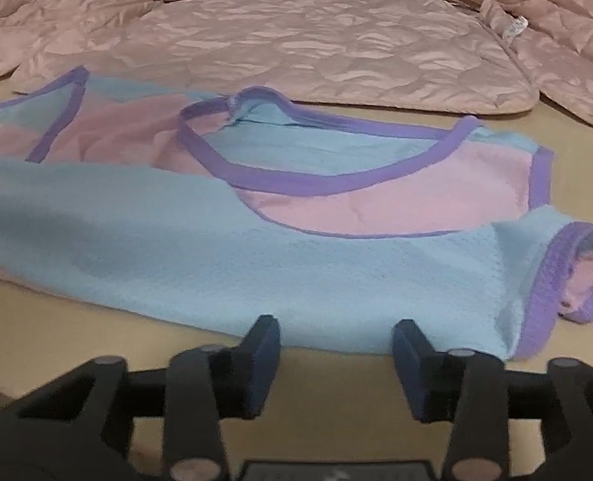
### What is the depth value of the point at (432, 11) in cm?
56.0

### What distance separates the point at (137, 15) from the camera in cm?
57.2

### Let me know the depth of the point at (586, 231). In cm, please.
15.6

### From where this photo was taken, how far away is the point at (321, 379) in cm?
16.4

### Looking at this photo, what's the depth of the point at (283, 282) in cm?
18.8

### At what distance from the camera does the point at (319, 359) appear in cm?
17.0

